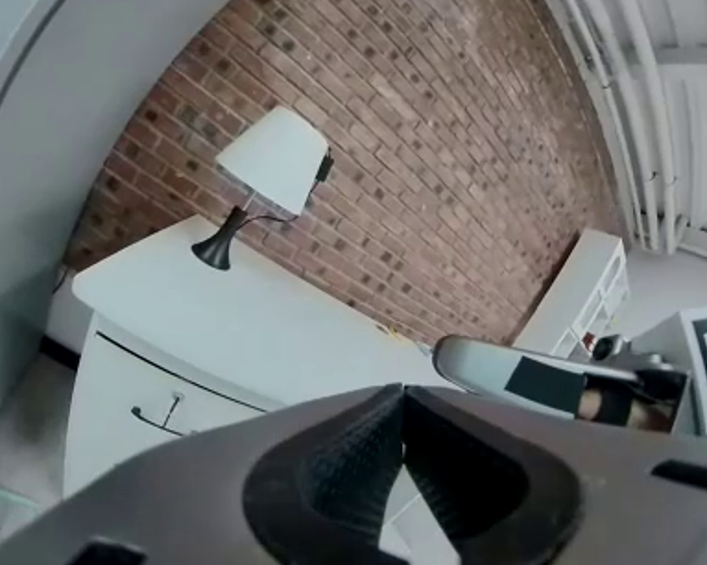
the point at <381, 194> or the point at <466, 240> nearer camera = point at <381, 194>
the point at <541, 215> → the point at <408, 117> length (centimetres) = 104.8
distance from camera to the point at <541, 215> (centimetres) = 138.4
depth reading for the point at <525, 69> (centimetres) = 97.2
